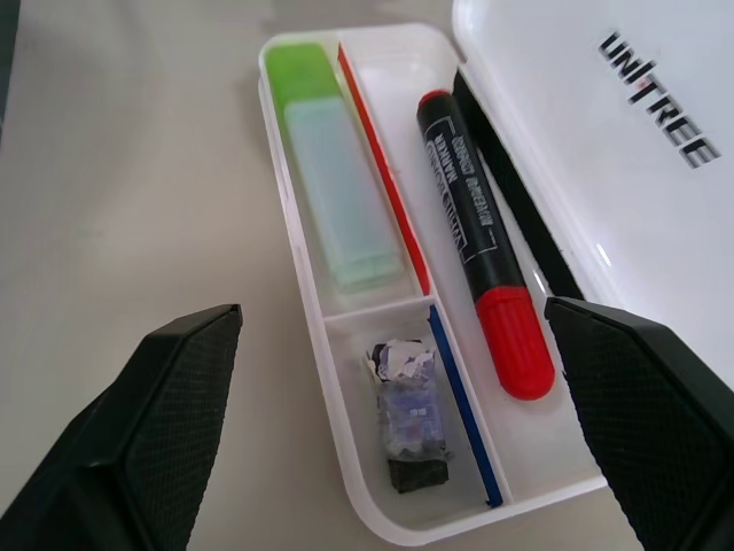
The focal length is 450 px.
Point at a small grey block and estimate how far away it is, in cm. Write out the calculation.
Pixel: (410, 420)
Endpoints: (398, 340), (424, 487)
Size in the image = √((424 − 398)² + (487 − 340)²) = 149 px
Actual size ≈ 3.9 cm
Depth = focal length × actual size / size in the image = 450 × 3.9 / 149 = 11.8 cm
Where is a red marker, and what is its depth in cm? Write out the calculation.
Pixel: (481, 248)
Endpoints: (459, 254), (509, 237)
Size in the image = √((509 − 459)² + (254 − 237)²) = 53 px
Actual size ≈ 1.7 cm
Depth = focal length × actual size / size in the image = 450 × 1.7 / 53 = 14.4 cm
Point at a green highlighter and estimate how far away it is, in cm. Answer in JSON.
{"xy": [328, 185], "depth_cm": 15.9}
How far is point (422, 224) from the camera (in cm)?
16.8
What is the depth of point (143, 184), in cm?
17.1
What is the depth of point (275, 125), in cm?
17.2
